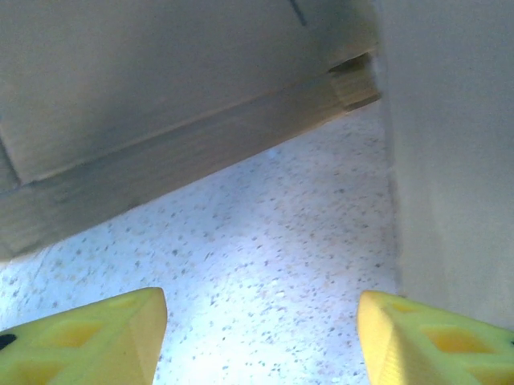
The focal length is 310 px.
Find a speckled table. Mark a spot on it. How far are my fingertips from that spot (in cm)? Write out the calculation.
Where the fingertips would meet: at (261, 306), depth ~ 9.3 cm
Speckled table: at (265, 233), depth ~ 26.0 cm
Ahead = object depth - fingertip depth = 26.0 - 9.3 = 16.7 cm
Right of the fingertips ~ 0.6 cm
Down from the fingertips ~ 0.0 cm
Total distance = sqrt(ahead**2 + right**2 + down**2) = sqrt(16.7**2 + 0.6**2 + 0.0**2) = 16.7 cm
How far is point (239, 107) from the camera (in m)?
0.28
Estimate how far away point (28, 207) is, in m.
0.22
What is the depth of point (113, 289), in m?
0.22
